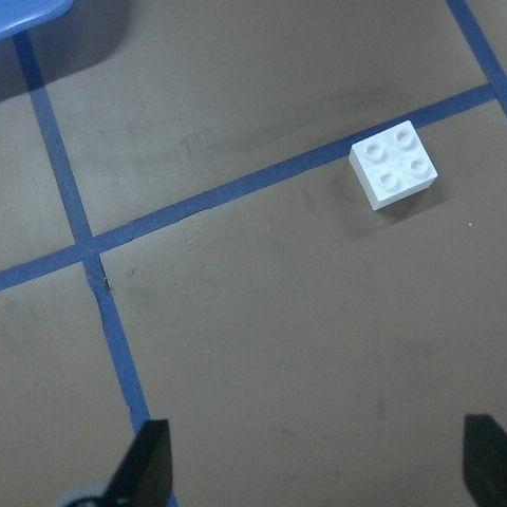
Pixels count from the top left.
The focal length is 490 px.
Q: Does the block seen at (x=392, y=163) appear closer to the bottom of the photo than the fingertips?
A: No.
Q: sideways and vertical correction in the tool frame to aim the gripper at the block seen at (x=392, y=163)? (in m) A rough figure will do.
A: Move the gripper 0.04 meters to the right and 0.10 meters up.
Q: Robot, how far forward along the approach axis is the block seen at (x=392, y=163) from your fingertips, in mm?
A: 91 millimeters.
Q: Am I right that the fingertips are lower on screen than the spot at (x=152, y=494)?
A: No.
